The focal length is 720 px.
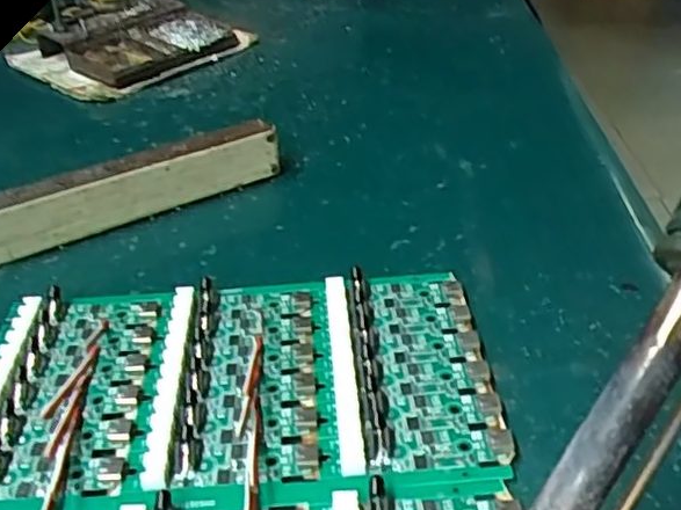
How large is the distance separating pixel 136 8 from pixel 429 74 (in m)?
0.240

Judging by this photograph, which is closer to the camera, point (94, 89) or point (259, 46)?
point (94, 89)

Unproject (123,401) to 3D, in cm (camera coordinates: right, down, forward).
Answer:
(-7.8, 5.3, 25.8)

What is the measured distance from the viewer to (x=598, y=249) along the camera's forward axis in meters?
0.326

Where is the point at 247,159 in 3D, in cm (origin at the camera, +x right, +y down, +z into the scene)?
(-4.9, -5.1, 37.9)

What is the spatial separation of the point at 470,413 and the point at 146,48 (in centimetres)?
39.7

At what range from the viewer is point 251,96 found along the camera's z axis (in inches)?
18.93

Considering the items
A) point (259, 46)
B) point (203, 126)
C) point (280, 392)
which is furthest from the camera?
point (259, 46)

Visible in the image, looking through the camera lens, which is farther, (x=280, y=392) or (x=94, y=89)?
(x=94, y=89)

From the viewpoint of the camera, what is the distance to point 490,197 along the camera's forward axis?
1.218 ft

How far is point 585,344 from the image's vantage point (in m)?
0.280

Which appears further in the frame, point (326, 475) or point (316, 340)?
point (316, 340)

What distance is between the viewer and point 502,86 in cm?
47.6

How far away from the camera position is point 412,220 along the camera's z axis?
353 millimetres

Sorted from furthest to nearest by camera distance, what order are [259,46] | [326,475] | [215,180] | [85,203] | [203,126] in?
1. [259,46]
2. [203,126]
3. [215,180]
4. [85,203]
5. [326,475]

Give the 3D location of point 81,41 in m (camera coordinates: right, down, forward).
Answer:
(-0.187, -0.155, 0.516)

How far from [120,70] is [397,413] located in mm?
344

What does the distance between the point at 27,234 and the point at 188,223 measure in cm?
7.5

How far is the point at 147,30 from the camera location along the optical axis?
54.9cm

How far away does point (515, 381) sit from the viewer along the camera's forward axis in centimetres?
26.5

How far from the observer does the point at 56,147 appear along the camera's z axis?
1.414 ft

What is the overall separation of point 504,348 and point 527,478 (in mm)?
61

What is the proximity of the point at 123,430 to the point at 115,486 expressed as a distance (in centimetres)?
2.2
